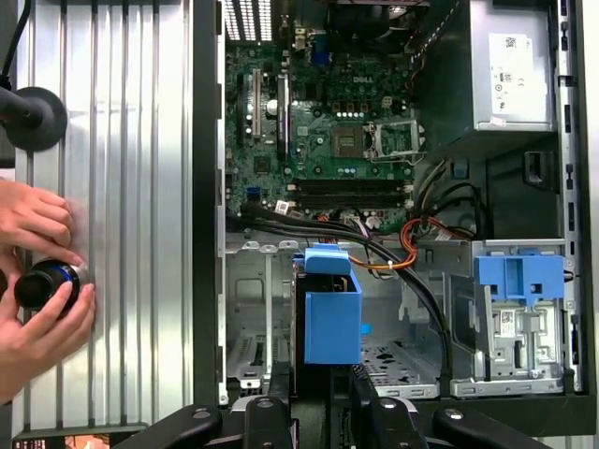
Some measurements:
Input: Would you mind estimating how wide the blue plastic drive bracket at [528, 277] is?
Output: 4.3 cm
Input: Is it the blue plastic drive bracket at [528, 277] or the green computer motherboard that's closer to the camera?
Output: the blue plastic drive bracket
